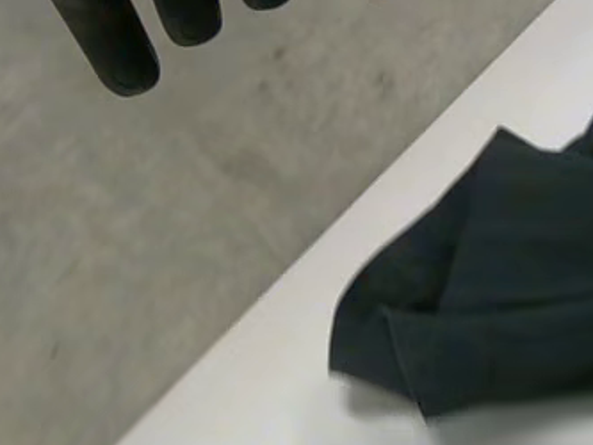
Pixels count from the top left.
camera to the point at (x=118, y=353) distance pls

66.1 cm

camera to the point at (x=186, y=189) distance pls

68.4 cm

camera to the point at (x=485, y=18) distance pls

81.3 cm

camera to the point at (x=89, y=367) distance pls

65.2 cm

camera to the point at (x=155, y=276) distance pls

67.3 cm

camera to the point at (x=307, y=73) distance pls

72.9 cm

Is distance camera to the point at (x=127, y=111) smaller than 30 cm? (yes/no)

no

